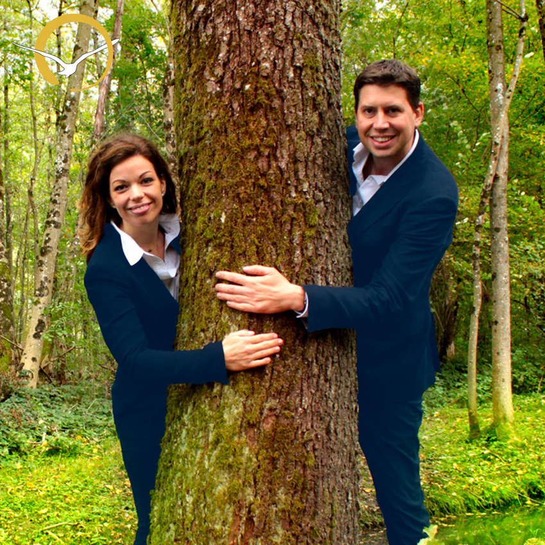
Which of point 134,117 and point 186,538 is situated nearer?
point 186,538

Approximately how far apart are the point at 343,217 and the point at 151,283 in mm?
916

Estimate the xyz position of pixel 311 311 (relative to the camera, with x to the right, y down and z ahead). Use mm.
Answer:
(149, 147, 1844)

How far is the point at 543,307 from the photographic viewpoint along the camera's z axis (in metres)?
13.4

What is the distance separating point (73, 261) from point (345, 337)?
779 centimetres

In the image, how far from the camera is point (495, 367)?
23.7 ft

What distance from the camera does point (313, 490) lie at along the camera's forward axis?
1871 millimetres

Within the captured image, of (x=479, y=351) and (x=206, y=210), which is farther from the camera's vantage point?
(x=479, y=351)

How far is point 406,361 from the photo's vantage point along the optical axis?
7.88 feet

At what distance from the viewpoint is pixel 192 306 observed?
6.86 ft

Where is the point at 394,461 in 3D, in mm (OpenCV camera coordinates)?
(605, 939, 2418)

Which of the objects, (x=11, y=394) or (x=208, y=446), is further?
(x=11, y=394)

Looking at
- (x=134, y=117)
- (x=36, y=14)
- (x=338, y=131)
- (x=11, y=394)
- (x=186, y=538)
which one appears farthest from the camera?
(x=36, y=14)

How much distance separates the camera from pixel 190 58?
85.5 inches

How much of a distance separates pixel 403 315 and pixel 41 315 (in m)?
7.75

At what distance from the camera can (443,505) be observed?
16.8ft

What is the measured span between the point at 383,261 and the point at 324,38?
101cm

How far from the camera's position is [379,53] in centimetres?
1272

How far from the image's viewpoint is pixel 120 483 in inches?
200

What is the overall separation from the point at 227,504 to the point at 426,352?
128cm

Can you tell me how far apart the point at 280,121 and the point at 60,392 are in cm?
827

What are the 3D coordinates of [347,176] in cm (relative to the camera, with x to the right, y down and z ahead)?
(34, -44, 223)

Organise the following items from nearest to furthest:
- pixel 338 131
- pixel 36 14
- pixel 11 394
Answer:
pixel 338 131
pixel 11 394
pixel 36 14
